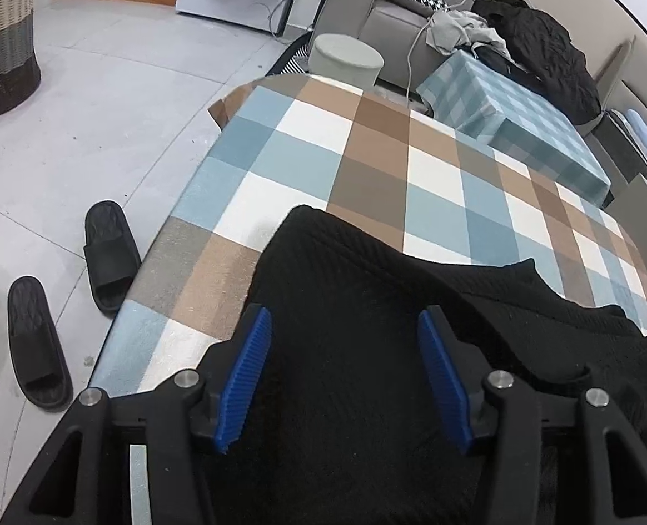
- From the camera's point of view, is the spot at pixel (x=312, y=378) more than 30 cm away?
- no
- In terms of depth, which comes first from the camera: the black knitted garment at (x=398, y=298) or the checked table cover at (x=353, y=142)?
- the black knitted garment
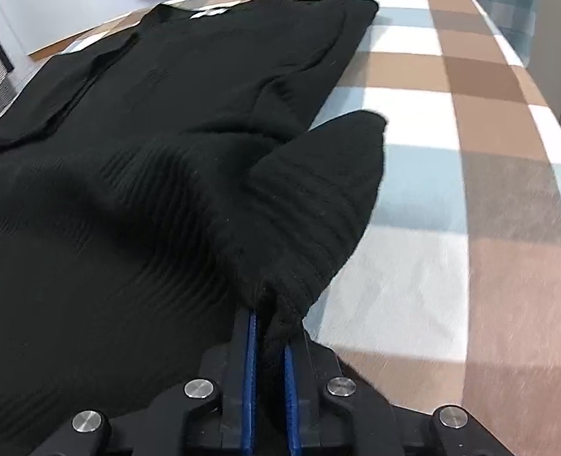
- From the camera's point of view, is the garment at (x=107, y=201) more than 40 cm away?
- no
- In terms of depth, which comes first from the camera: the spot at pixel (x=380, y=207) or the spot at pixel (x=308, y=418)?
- the spot at pixel (x=308, y=418)
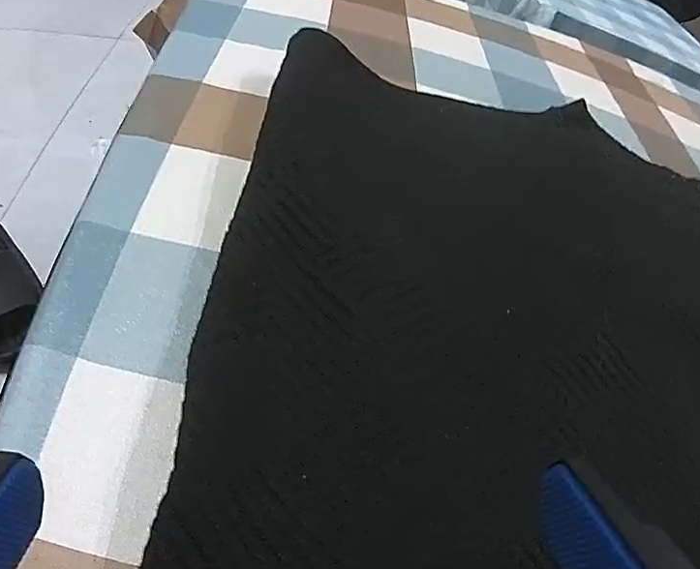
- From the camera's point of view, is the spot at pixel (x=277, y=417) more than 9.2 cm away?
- yes
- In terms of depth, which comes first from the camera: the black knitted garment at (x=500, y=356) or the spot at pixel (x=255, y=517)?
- the spot at pixel (x=255, y=517)
